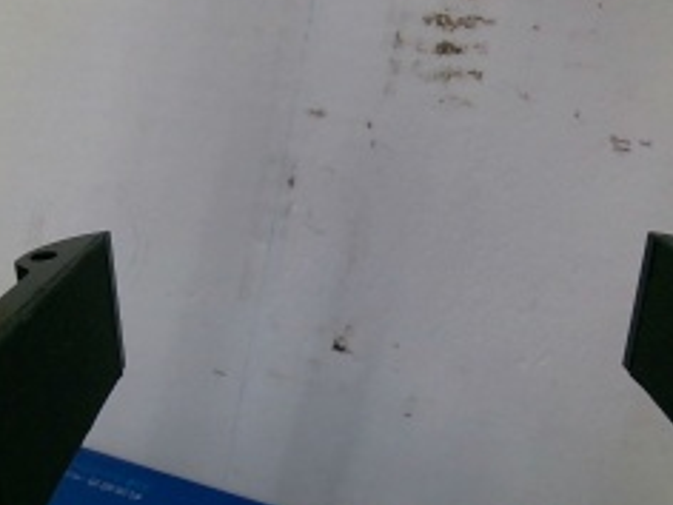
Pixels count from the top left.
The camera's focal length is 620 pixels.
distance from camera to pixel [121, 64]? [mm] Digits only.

274

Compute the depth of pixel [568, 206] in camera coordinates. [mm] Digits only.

257

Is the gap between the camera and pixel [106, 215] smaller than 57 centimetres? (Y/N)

Y

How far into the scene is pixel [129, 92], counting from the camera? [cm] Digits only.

27.5

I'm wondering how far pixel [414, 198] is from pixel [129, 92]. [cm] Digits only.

13.6

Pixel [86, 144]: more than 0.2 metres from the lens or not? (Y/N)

Y

